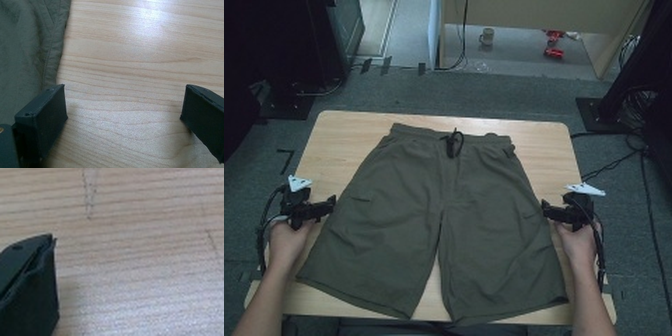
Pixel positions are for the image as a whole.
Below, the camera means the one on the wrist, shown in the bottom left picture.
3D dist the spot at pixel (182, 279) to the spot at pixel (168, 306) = 9 millimetres
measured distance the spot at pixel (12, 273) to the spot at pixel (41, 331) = 15 millimetres
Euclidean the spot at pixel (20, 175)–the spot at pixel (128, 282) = 55 millimetres
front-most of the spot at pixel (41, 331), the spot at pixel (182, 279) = The spot at pixel (41, 331)
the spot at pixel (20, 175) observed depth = 133 millimetres
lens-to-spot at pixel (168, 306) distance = 106 millimetres
